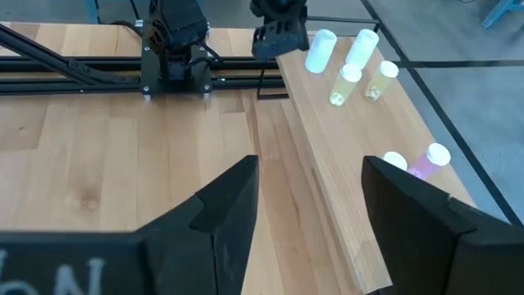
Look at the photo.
* **fingertips to the white cap @ (x=439, y=156) along approach axis:** 0.226 m
* **the white cap @ (x=439, y=156) offset from gripper (L/R):** Right 0.174 m
